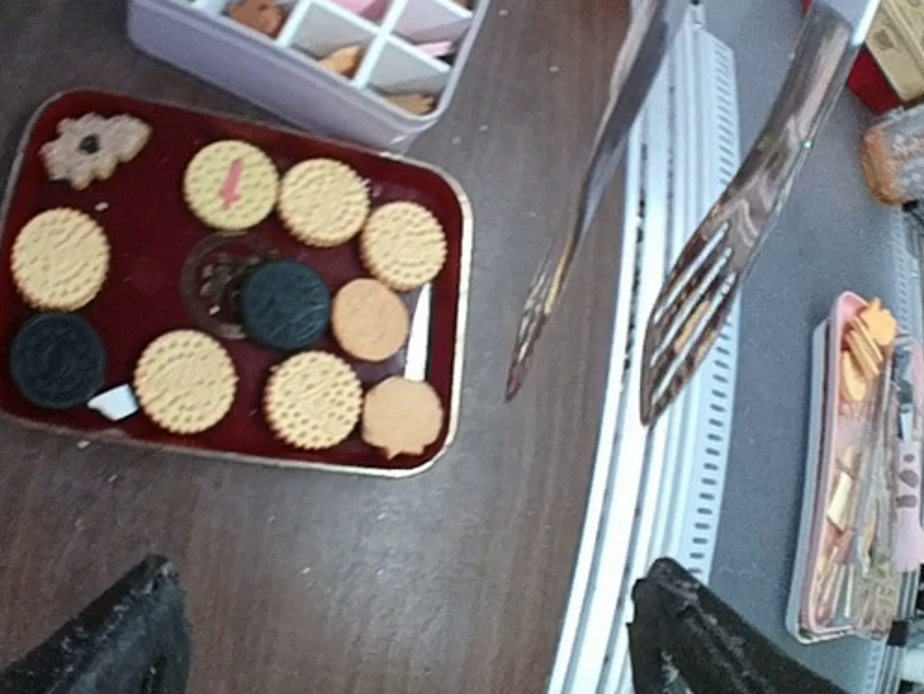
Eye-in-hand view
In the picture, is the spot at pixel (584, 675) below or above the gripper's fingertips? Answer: below
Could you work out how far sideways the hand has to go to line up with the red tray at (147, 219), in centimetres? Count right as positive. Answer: -13.2
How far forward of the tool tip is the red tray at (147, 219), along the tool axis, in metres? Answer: 0.215
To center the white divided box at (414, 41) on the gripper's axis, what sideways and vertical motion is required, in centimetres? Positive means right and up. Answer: (0.2, 6.7)
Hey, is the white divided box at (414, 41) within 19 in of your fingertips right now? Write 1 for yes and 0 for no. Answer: 1
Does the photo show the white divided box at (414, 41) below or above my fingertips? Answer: above
